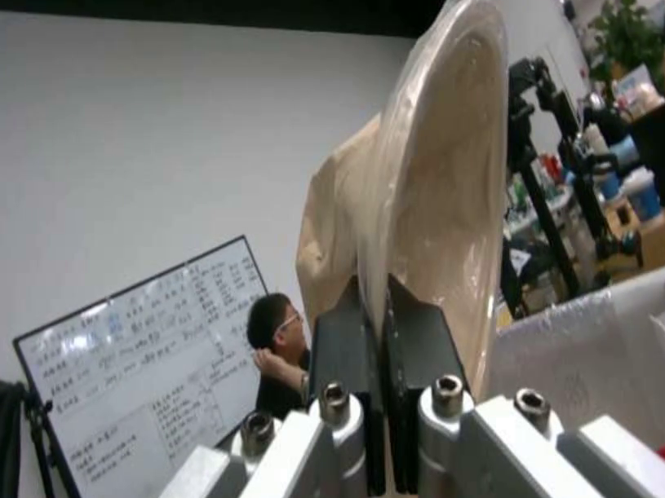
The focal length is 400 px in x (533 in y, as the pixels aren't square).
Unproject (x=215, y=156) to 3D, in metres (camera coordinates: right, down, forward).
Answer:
(-0.935, -0.548, 3.197)

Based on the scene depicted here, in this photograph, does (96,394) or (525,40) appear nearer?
(96,394)

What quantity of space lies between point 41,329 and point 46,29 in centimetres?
160.2

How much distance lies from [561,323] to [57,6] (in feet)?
11.460

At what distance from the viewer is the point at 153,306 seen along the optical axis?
2.501 m

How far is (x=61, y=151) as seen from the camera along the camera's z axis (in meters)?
2.527

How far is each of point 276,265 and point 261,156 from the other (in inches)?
30.08

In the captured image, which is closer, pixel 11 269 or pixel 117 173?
pixel 11 269

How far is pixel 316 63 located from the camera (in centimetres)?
433.7

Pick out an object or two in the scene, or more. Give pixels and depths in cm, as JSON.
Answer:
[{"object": "bowl", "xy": [429, 184], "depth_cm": 17.8}]

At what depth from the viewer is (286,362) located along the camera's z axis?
184.8 cm

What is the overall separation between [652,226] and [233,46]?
3403mm

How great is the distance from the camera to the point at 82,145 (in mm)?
2614

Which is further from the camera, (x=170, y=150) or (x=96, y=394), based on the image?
(x=170, y=150)

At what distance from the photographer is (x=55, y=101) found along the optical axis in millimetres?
2601

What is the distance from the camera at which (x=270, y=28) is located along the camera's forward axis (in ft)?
13.383

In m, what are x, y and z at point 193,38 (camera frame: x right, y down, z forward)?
(-1.182, -1.345, 3.441)

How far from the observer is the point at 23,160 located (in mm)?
2381
